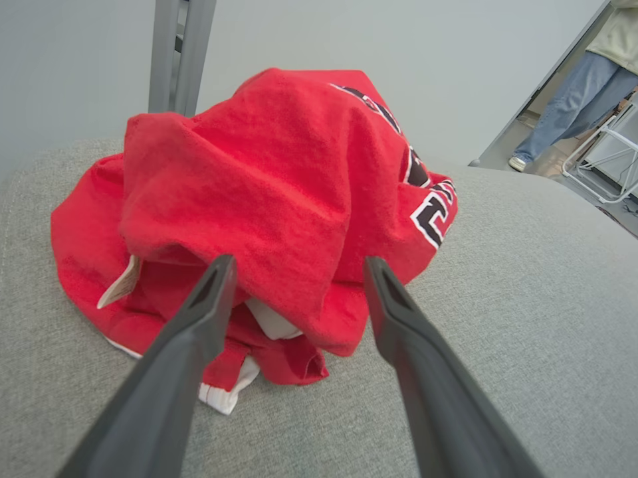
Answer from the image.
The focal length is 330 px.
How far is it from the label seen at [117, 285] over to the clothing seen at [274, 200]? 89mm
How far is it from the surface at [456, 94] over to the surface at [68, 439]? 952mm
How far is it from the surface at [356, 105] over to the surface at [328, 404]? 151mm
